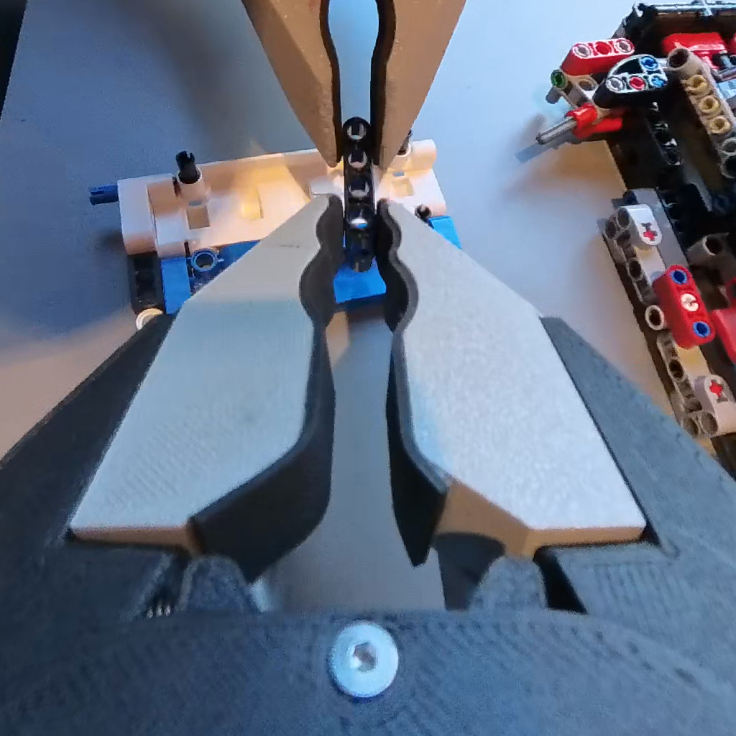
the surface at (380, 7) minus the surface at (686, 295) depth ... -4.7 cm
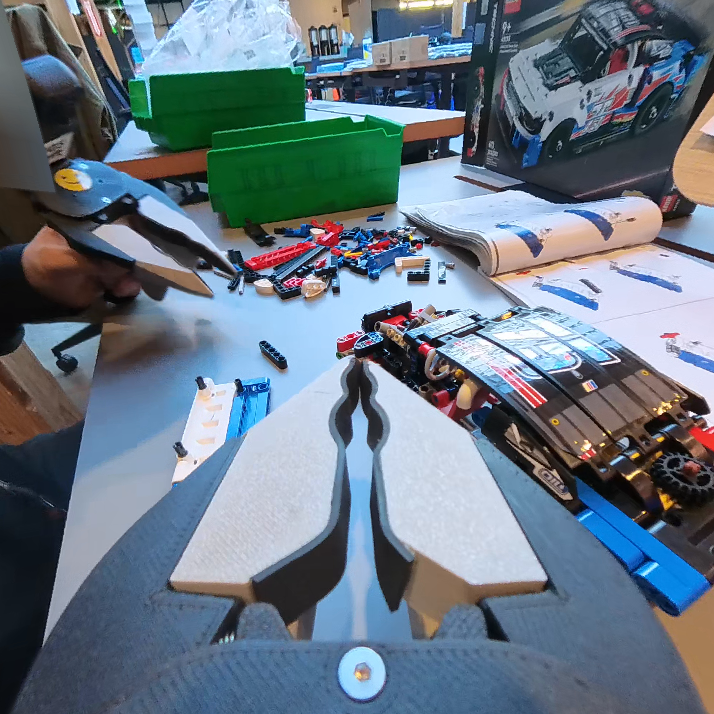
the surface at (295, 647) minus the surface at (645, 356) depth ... -23.7 cm
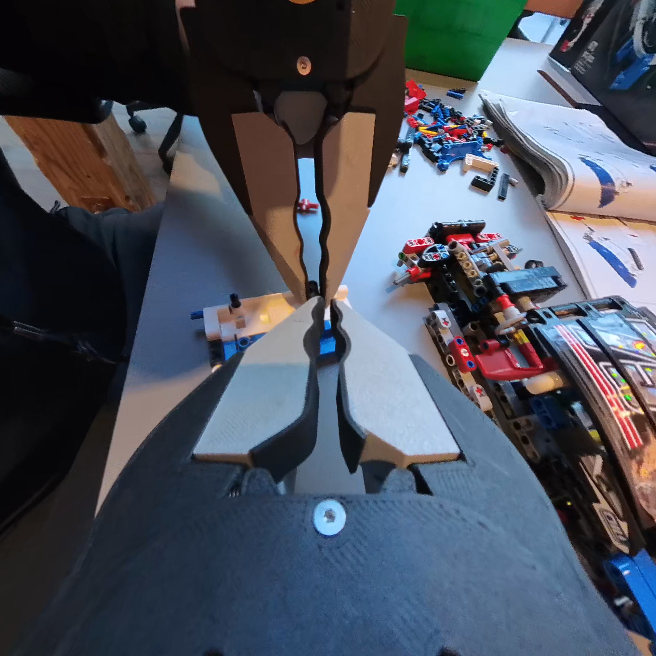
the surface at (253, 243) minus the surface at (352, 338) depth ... 11.9 cm
